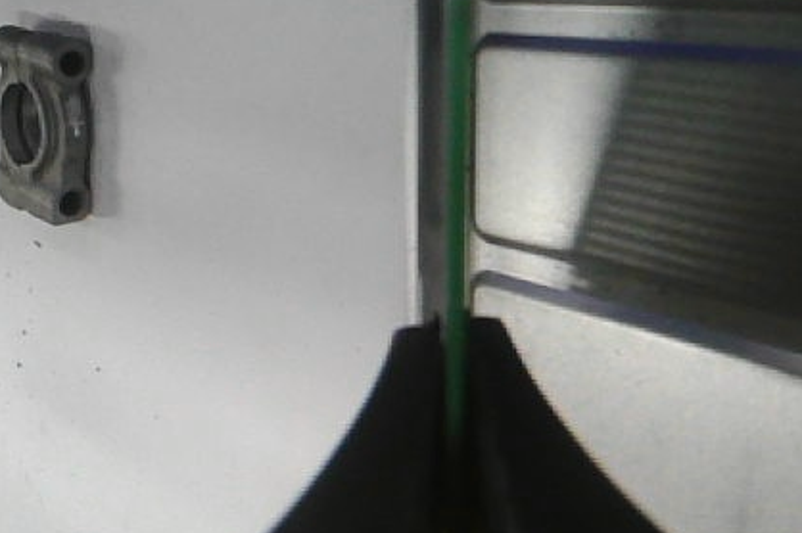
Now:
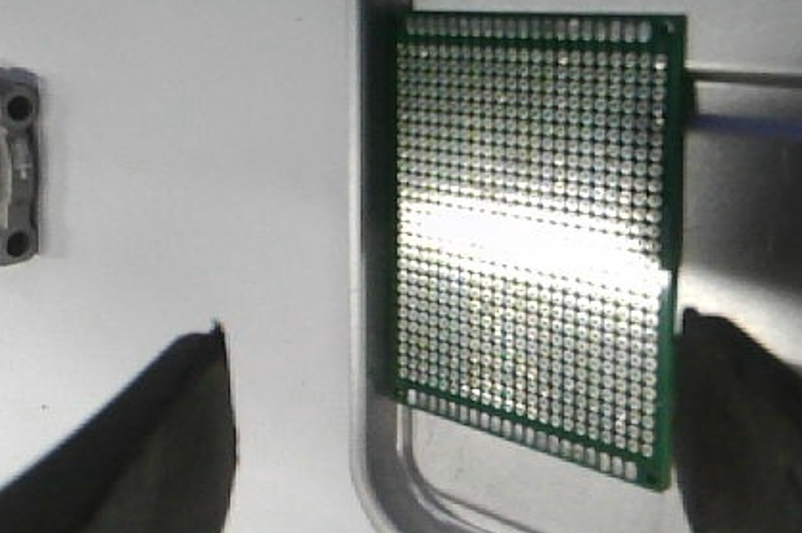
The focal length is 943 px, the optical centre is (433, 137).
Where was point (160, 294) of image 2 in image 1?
[212, 255]
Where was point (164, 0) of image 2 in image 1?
out of view
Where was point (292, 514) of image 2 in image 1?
hidden
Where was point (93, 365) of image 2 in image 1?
[146, 327]
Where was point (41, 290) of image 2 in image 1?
[95, 250]
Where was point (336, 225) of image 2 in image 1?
[394, 182]
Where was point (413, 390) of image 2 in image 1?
hidden
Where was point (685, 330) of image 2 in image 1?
on the gripper
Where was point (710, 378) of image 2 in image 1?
on the gripper
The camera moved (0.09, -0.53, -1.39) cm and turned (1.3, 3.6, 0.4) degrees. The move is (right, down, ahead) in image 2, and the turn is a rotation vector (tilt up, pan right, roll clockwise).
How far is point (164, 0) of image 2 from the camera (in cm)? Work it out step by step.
In image 1: out of view, so can't triangulate
Estimated depth: about 23.1 cm
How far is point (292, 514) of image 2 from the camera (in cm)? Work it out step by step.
In image 1: hidden, so can't triangulate
Estimated depth: about 22.5 cm
